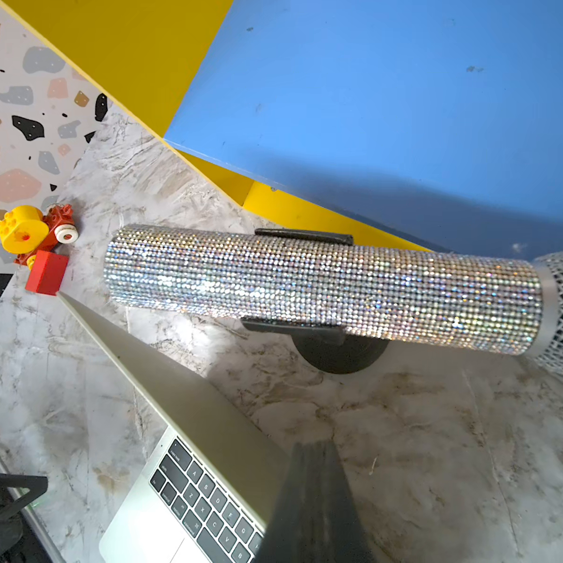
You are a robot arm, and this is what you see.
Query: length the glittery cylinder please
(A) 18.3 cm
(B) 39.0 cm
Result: (A)
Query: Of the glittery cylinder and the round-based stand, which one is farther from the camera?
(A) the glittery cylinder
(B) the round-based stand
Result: (B)
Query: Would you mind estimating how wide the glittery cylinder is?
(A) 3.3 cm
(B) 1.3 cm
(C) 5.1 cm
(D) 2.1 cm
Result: (A)
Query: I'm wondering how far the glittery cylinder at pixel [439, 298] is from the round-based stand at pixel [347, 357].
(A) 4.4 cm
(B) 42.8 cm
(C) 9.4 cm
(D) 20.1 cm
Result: (D)
